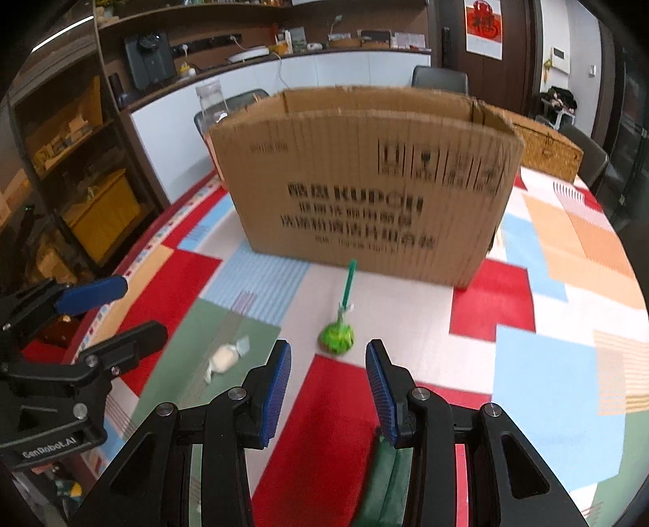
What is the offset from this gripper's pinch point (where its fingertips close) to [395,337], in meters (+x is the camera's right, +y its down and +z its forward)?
(0.054, 0.012, 0.070)

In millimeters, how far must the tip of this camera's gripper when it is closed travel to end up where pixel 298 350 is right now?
81

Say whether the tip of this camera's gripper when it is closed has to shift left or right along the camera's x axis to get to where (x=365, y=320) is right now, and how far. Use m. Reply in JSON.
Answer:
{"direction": "right", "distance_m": 0.031}

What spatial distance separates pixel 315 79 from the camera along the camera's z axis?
5.010 feet

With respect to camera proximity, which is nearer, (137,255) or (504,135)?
(504,135)

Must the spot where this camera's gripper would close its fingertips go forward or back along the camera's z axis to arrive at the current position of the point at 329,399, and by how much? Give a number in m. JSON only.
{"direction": "forward", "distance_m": 0.045}

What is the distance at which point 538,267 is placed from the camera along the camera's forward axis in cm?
22.1

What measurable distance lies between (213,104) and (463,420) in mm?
438

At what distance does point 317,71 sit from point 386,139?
209.3cm

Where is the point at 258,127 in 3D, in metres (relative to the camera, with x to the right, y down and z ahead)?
(-0.050, -0.107, 0.148)

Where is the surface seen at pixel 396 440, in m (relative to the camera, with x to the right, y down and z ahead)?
(0.022, 0.051, 0.065)

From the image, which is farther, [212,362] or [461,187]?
[212,362]

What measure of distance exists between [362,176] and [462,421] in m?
0.152

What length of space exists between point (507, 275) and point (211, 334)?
0.313 meters

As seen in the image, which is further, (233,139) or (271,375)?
(233,139)

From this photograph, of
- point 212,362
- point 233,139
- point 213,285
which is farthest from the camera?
point 213,285

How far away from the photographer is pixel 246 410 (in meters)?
0.074

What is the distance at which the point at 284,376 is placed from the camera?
0.107 m

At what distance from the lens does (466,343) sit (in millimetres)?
186

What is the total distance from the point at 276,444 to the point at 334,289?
5.81 inches

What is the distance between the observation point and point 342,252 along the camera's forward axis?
22.9 cm

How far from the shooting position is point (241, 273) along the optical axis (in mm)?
264

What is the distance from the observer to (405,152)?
0.439 ft

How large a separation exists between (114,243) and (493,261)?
3.973 feet

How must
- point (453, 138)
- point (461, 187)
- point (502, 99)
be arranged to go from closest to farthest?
point (453, 138) → point (461, 187) → point (502, 99)

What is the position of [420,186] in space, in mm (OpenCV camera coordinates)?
(60, -61, 149)

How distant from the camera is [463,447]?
13.4cm
